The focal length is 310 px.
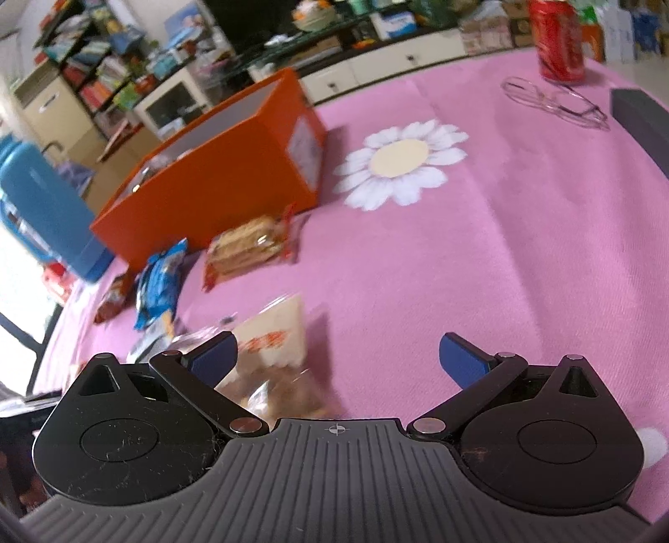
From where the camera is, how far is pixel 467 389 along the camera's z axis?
6.9 cm

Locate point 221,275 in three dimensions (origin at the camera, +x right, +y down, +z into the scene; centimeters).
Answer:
(-11.3, 1.4, 28.1)

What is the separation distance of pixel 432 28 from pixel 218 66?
1.153 m

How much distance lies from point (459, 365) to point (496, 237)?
111mm

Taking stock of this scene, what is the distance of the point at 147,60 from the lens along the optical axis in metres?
1.502

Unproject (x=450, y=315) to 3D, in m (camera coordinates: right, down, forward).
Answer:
(0.062, 0.031, 0.168)

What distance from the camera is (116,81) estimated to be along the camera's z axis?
1.507m

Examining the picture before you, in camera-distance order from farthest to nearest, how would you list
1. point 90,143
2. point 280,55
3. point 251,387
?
point 90,143
point 280,55
point 251,387

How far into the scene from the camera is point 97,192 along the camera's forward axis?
1.185m

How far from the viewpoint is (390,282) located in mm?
200

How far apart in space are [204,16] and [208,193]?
218.0 cm

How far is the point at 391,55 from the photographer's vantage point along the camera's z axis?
1.244m

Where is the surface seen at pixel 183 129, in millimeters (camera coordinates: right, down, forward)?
(-231, -194, 387)

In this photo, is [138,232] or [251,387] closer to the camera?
[251,387]

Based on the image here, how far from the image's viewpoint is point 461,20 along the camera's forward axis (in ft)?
3.537

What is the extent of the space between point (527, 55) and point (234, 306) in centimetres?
54.1

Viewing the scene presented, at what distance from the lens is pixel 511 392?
0.072m

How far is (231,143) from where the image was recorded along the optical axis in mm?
233

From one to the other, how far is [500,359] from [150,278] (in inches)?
12.93

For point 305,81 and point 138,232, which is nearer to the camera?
point 138,232

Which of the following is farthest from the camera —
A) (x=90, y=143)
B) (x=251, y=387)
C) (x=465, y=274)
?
(x=90, y=143)

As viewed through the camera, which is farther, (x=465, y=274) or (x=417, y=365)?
(x=465, y=274)

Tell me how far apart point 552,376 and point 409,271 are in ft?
0.446
